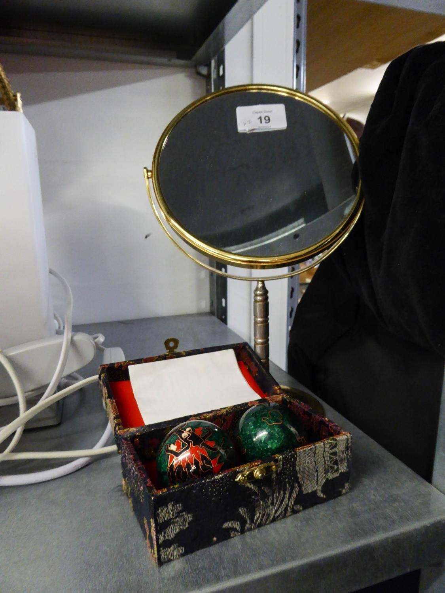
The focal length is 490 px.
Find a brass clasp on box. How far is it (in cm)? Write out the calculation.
Position in the image: (257, 473)
Edges: (235, 480), (277, 465)
Apparent span = √((277 - 235)² + (480 - 465)²) = 45 px
Physical span ≈ 2.4 cm
Distance from the camera = focal length × physical span / apparent span = 490 × 2.4 / 45 = 26.1 cm
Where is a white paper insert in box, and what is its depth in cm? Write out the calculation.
Position in the image: (188, 385)
Edges: (133, 392), (244, 379)
Apparent span = √((244 - 133)² + (392 - 379)²) = 112 px
Physical span ≈ 8.5 cm
Distance from the camera = focal length × physical span / apparent span = 490 × 8.5 / 112 = 37.2 cm
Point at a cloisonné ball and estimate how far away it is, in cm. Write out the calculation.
Position in the image: (194, 452)
Edges: (156, 465), (230, 440)
Apparent span = √((230 - 156)² + (465 - 440)²) = 78 px
Physical span ≈ 4.4 cm
Distance from the camera = focal length × physical span / apparent span = 490 × 4.4 / 78 = 27.6 cm
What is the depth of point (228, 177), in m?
0.402
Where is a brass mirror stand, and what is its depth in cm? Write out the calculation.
Position in the image: (253, 191)
Edges: (232, 87), (313, 405)
Apparent span = √((313 - 232)² + (405 - 87)²) = 328 px
Physical span ≈ 26.5 cm
Distance from the camera = focal length × physical span / apparent span = 490 × 26.5 / 328 = 39.6 cm
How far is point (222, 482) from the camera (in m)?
0.255
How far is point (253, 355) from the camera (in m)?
0.393
